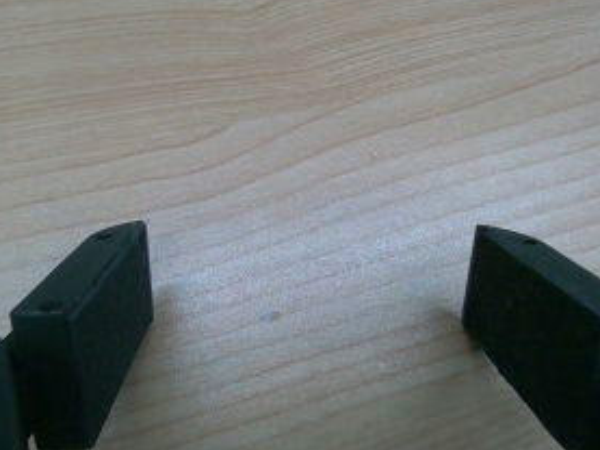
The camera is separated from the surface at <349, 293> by twelve centimetres.
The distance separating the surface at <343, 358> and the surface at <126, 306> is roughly five centimetres.
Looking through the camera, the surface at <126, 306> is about eight centimetres away.
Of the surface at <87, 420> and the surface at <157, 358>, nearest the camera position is the surface at <87, 420>.
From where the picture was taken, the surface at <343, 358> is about eleven centimetres away.
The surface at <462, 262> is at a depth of twelve centimetres.
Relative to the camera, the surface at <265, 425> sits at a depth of ten centimetres.
